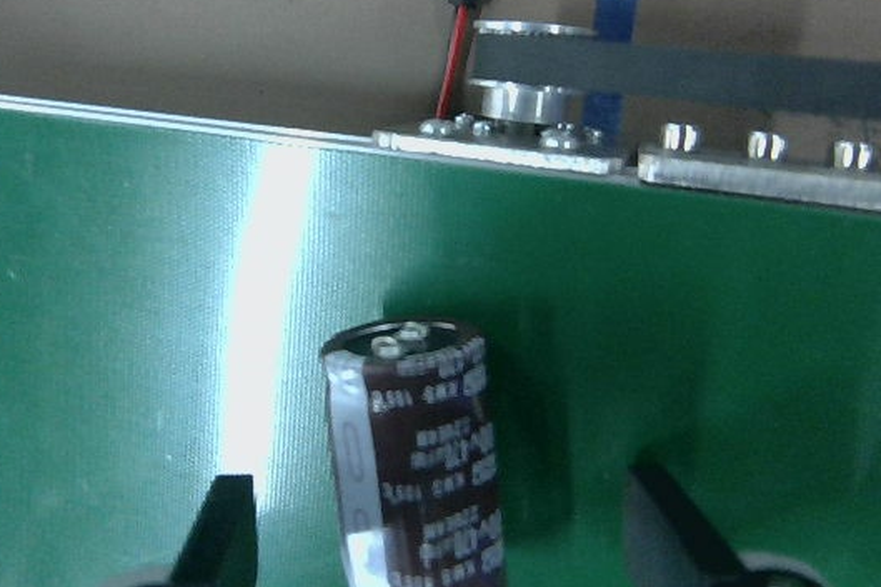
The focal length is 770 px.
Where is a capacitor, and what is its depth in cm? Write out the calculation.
Position in the image: (417, 466)
Edge pixels: (335, 476), (496, 462)
Span in the image = sqrt((496 - 335)**2 + (476 - 462)**2) = 162 px
Physical span ~ 2.9 cm
Depth = focal length * physical span / span in the image = 770 * 2.9 / 162 = 13.8 cm
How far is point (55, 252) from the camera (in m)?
0.186
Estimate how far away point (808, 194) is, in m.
0.131
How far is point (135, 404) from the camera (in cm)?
18.5
